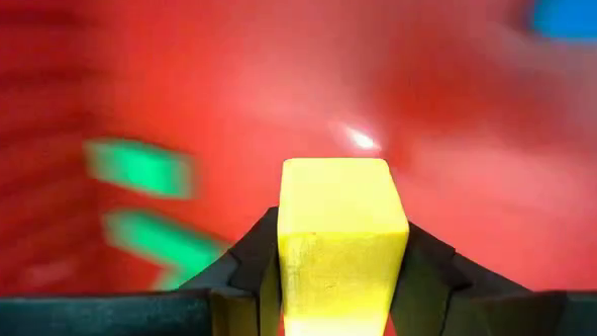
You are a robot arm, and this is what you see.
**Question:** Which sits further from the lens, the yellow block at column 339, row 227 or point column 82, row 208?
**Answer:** Point column 82, row 208 is farther.

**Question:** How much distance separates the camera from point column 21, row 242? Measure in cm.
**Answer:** I'd estimate 22.1 centimeters.

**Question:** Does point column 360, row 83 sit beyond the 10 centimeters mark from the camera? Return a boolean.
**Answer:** True

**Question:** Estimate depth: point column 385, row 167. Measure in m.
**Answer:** Somewhere near 0.095 meters.

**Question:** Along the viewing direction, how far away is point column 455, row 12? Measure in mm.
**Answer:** That's 140 millimeters.

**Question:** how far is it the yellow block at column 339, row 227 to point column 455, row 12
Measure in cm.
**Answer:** roughly 11.9 centimeters

